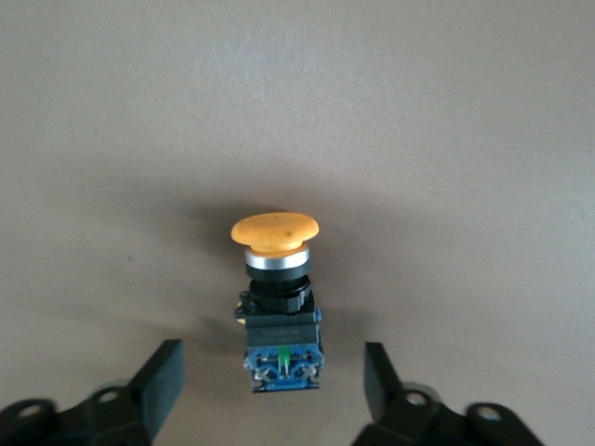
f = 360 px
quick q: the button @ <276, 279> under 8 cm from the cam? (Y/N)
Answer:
N
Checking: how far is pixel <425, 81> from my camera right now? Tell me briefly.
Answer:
Pixel <425, 81> sits 17 cm from the camera.
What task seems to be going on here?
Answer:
The open gripper seems to be getting ready to pick up the push button switch.
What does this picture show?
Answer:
A push button switch with a yellow-orange mushroom-shaped head and a black and blue body lies on a plain greyish surface, with two black gripper fingers at the bottom edge of the view.
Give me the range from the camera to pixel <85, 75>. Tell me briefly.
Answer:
The range from the camera to pixel <85, 75> is 16 cm.
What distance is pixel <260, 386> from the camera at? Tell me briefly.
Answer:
From the lens, pixel <260, 386> is about 17 cm away.
